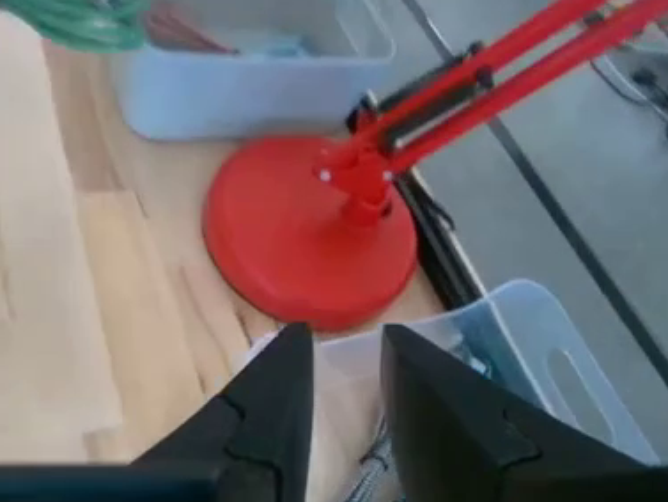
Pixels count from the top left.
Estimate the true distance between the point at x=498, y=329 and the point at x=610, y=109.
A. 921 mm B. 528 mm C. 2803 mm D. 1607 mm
C
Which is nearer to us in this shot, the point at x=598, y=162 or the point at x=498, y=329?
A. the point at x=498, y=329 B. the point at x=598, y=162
A
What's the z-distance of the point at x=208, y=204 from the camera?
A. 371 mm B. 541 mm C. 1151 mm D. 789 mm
A
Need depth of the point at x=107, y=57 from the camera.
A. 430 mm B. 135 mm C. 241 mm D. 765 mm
A
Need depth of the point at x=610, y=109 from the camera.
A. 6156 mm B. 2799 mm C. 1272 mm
B
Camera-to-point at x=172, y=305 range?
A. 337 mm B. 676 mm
A
